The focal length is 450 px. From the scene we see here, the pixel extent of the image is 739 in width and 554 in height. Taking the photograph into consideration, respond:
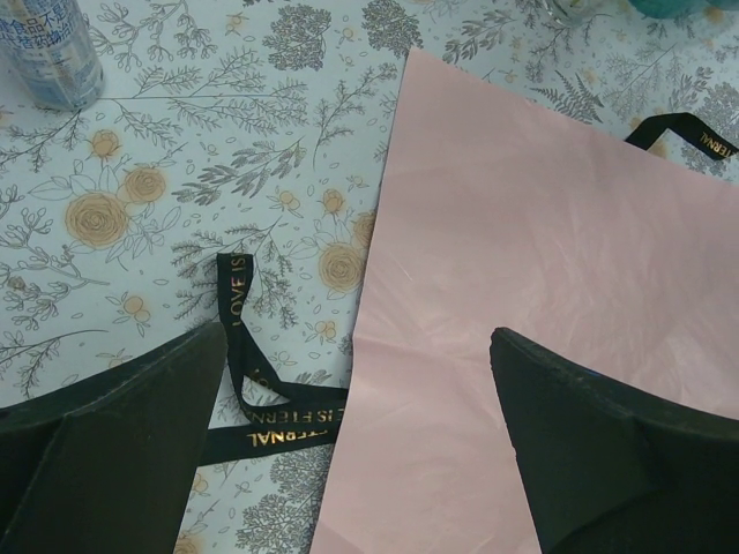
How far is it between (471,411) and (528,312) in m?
0.109

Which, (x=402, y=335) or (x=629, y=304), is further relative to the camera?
(x=629, y=304)

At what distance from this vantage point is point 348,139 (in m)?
0.387

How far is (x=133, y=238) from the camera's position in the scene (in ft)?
1.061

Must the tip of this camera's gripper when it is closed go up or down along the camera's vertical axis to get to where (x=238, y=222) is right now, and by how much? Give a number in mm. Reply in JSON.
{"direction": "up", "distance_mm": 63}

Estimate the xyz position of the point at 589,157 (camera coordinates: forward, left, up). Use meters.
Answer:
(0.475, -0.242, 0.131)

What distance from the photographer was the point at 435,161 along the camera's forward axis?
412 millimetres

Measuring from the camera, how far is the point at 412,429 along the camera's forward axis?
1.219ft

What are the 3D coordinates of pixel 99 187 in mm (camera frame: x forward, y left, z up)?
(320, 186, 67)

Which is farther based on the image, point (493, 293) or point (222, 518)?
point (493, 293)

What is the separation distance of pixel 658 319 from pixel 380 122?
0.363 m

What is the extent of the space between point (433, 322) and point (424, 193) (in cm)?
11.5

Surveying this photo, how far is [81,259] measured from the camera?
31.1cm

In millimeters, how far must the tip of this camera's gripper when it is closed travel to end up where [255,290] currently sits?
214

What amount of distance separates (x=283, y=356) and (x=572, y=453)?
277 mm

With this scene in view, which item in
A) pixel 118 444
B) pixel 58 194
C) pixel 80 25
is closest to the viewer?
pixel 118 444

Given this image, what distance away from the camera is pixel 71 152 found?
31.6cm

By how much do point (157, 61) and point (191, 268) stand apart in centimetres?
16.1

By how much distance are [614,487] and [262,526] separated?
31.4cm

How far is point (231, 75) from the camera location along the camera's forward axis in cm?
36.0

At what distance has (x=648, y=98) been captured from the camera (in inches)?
20.38

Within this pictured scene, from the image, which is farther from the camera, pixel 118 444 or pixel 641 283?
pixel 641 283

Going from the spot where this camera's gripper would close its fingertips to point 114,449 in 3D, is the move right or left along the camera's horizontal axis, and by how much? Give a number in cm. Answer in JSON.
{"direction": "left", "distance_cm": 4.4}

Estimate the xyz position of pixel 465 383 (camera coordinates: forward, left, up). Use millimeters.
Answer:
(395, -92, -90)

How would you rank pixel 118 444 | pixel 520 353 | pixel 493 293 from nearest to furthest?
pixel 118 444
pixel 520 353
pixel 493 293

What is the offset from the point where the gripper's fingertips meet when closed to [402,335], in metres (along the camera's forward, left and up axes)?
(0.230, -0.036, -0.027)

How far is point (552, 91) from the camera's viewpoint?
0.470 metres
